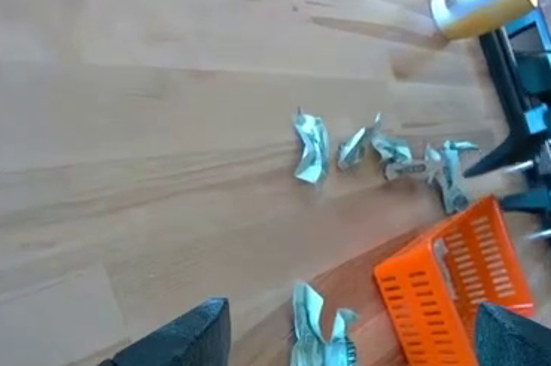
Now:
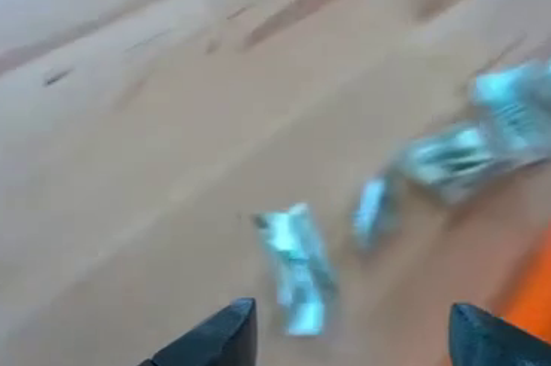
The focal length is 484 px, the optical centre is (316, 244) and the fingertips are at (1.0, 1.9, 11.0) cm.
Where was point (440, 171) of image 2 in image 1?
[388, 154]
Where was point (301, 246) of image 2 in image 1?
[318, 133]
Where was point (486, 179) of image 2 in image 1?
[407, 174]
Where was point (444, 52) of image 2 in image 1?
[401, 101]
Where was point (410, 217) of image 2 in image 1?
[366, 167]
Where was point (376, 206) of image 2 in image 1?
[354, 145]
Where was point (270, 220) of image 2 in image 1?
[304, 114]
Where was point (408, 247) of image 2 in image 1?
[361, 183]
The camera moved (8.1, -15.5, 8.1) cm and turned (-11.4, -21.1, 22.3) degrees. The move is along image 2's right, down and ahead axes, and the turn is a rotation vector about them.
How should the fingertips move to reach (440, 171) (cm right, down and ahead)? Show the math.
In image 1: (388, 154)
Lens distortion: small
Without the rotation = (388, 154) rotated by (11.4, 21.1, -22.3) degrees = (527, -32)
Shift in y = -32 − 171 = -203 px
Pixels from centre = -32 − 244 = -276 px
Depth = (focal length × move down − pixels from centre × move ahead) / shift = (484 × (-15.5) − (-276) × 8.1) / (-203) = (-7502 − (-2235.6)) / (-203) = -5266.4 / (-203) = 25.9 cm
Right of the camera = (x − centre x) × depth / focal length = (440 − 316) × 25.9 / 484 = 6.6 cm
Down from the camera = (y − centre y) × depth / focal length = (171 − 244) × 25.9 / 484 = -3.9 cm
Offset = (right, down, depth) − fingertips = (6.6, -3.9, 25.9) − (1.0, 1.9, 11.0) = (5.6, -5.8, 14.9) cm
Between the fingers? no
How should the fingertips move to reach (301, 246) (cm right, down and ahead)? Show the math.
In image 1: (318, 133)
Lens distortion: small
Without the rotation = (318, 133) rotated by (11.4, 21.1, -22.3) degrees = (437, -11)
Shift in y = -11 − 246 = -257 px
Pixels from centre = -11 − 244 = -255 px
Depth = (focal length × move down − pixels from centre × move ahead) / shift = (484 × (-15.5) − (-255) × 8.1) / (-257) = (-7502 − (-2065.5)) / (-257) = -5436.5 / (-257) = 21.2 cm
Right of the camera = (x − centre x) × depth / focal length = (301 − 316) × 21.2 / 484 = -0.7 cm
Down from the camera = (y − centre y) × depth / focal length = (246 − 244) × 21.2 / 484 = 0.1 cm
Offset = (right, down, depth) − fingertips = (-0.7, 0.1, 21.2) − (1.0, 1.9, 11.0) = (-1.7, -1.8, 10.2) cm
Between the fingers? no
